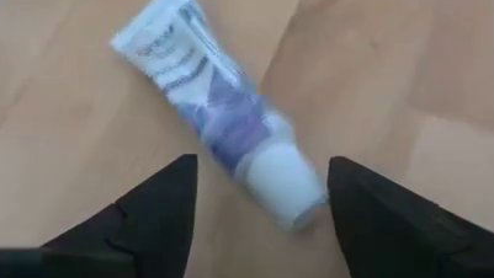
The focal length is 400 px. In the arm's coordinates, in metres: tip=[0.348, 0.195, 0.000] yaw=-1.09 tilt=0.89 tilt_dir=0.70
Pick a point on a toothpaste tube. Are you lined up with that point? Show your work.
Toothpaste tube: pixel (166, 43)
Spot straight below the gripper: (273, 172)
Offset right in the picture ≈ -0.033 m
Offset up in the picture ≈ 0.047 m
Picture right, in the arm's axes = (cos(yaw), sin(yaw)) = (cos(-1.09), sin(-1.09)) = (0.462, -0.887)
Picture up, in the arm's axes = (-sin(yaw), cos(yaw)) = (0.887, 0.462)
Move = offset right · picture right + offset up · picture up = -0.033 · (0.462, -0.887) + 0.047 · (0.887, 0.462) = (0.026, 0.051) m
Target = tip + move = (0.348, 0.195) + (0.026, 0.051) = (0.374, 0.246) m
Distance to move = √(0.026² + 0.051²) = 0.057 m
Lined up (within 0.02 m)? 0.057 ≥ 0.02, so no
